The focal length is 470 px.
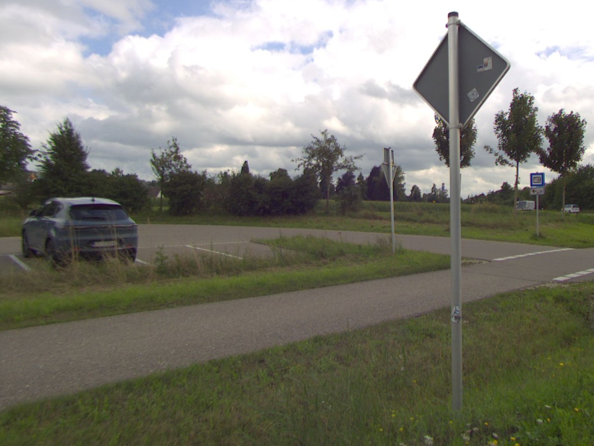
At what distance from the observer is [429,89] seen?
12.1 ft

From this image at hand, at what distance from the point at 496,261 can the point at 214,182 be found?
67.4 ft

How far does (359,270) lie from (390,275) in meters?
0.78

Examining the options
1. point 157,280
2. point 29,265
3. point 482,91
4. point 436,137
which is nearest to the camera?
point 482,91

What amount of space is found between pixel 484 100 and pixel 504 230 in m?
21.4

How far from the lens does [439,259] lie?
13.0m

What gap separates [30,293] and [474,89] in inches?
339

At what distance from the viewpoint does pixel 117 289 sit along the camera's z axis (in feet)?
30.1

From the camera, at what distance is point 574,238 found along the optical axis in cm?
2029

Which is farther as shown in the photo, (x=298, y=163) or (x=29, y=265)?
(x=298, y=163)

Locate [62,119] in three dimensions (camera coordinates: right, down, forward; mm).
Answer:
(-15559, -6706, 32982)

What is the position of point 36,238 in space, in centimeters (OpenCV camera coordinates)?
(-635, 35, 1227)

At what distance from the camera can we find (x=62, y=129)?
1285 inches

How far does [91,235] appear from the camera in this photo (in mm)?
10911

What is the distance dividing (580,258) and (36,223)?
14985 millimetres

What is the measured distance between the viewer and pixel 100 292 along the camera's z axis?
9.01 m

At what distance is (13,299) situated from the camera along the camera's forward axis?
26.8ft

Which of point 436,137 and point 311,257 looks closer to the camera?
point 311,257

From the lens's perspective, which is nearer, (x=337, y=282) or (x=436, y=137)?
(x=337, y=282)

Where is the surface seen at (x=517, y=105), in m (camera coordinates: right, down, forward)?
(11.37, -5.80, 23.23)

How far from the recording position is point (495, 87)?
10.9 ft

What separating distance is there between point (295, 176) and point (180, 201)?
7381mm

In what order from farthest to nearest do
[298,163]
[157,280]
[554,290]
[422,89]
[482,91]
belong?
[298,163] → [157,280] → [554,290] → [422,89] → [482,91]
